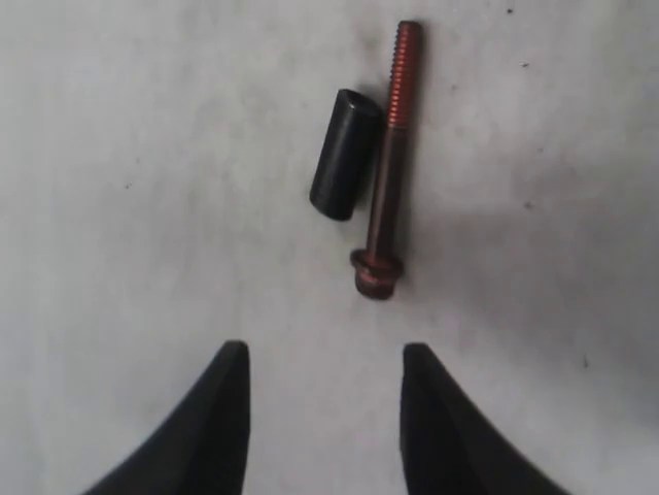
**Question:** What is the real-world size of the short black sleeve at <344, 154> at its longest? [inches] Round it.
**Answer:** Approximately 2 in.

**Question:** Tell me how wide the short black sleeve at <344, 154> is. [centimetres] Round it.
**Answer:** Just about 2 cm.

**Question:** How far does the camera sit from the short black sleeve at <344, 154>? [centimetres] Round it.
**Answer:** I'd say 18 cm.

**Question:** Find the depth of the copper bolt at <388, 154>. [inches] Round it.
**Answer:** That's 7 in.

